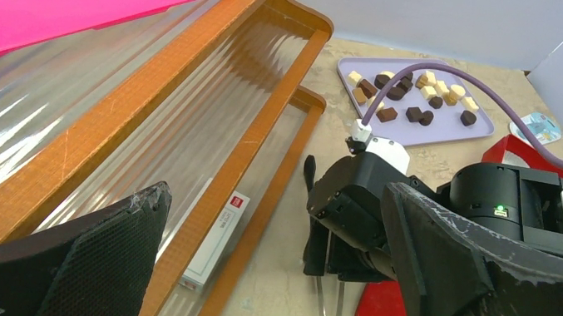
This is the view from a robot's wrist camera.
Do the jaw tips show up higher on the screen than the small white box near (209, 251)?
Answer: Yes
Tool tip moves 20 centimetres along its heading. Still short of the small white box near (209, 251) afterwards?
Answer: No
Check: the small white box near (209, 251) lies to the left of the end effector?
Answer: Yes
